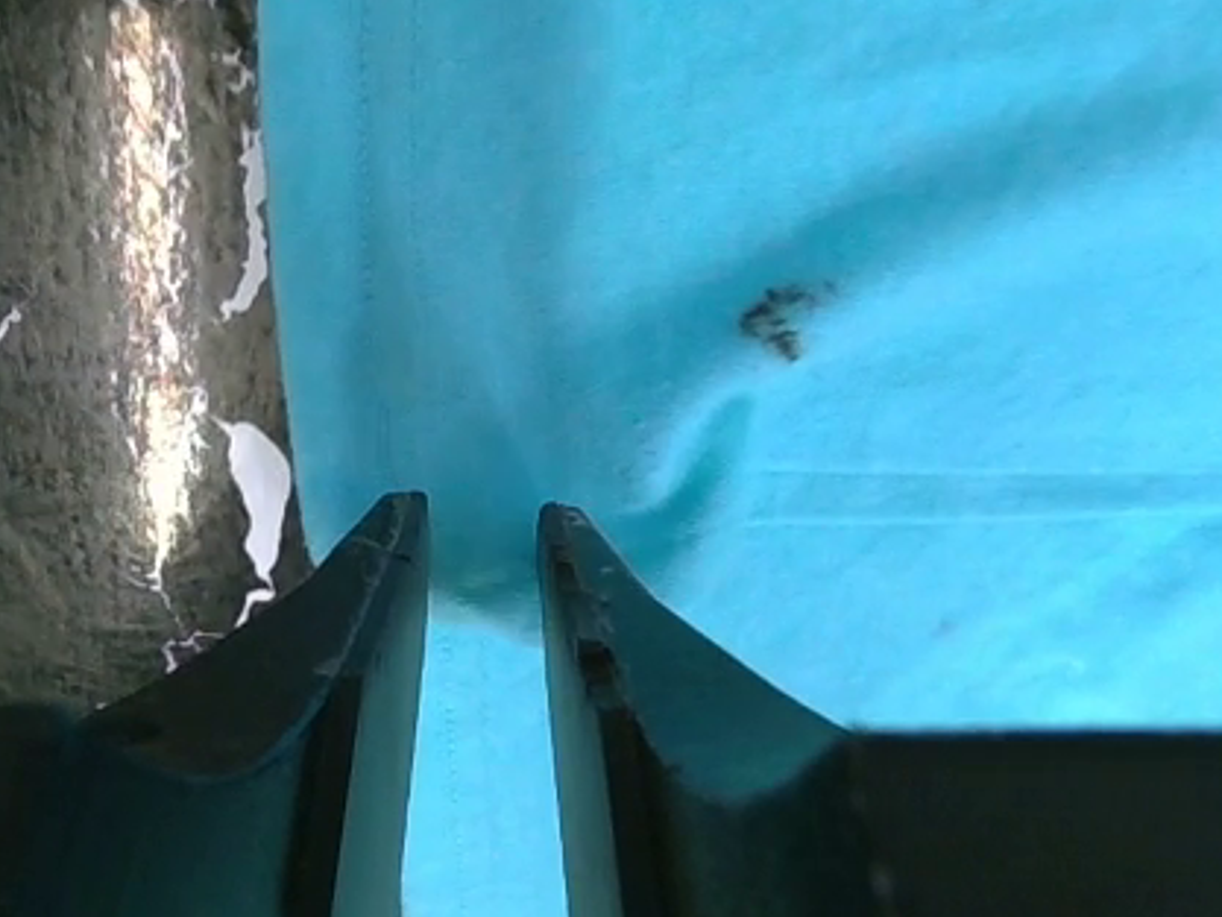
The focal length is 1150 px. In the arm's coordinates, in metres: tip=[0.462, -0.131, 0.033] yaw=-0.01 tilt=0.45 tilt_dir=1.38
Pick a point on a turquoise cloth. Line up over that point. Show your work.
Turquoise cloth: pixel (848, 118)
Where the gripper would land: (474, 470)
Gap right in the picture ≈ 0.046 m
Gap up in the picture ≈ 0.050 m
Picture right, in the arm's axes = (cos(yaw), sin(yaw)) = (cos(-0.01), sin(-0.01)) = (1.000, -0.010)
Picture up, in the arm's axes = (-sin(yaw), cos(yaw)) = (0.010, 1.000)
Move = gap right × picture right + gap up × picture up = 0.046 × (1.000, -0.010) + 0.050 × (0.010, 1.000) = (0.046, 0.050) m
Goal = tip + move = (0.462, -0.131) + (0.046, 0.050) = (0.508, -0.081) m
Distance to move = √(0.046² + 0.050²) = 0.068 m
Lined up before moving (within 0.02 m)? 0.068 ≥ 0.02, so no
